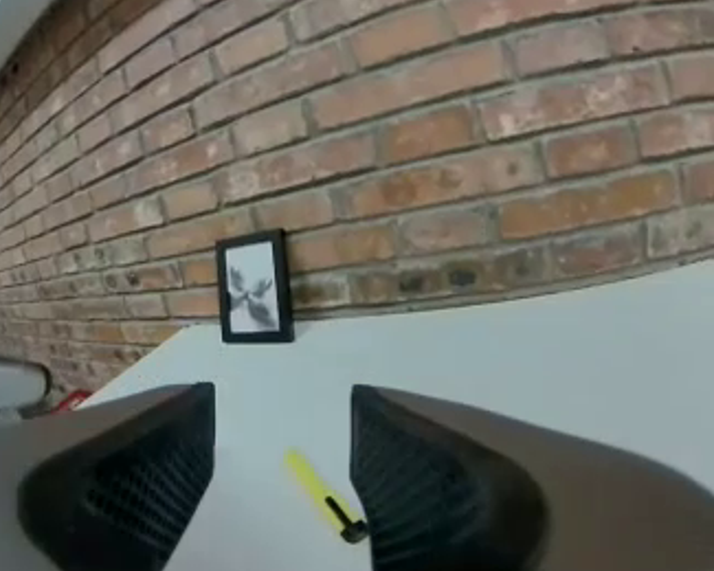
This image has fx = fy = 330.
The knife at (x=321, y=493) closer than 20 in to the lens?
yes
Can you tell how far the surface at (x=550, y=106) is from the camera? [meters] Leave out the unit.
0.319
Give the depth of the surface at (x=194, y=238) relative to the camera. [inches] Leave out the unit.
18.7
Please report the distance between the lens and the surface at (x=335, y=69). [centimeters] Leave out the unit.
34.3
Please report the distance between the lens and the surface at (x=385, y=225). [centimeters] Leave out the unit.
40.6
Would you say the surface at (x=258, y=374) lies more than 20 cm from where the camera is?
yes
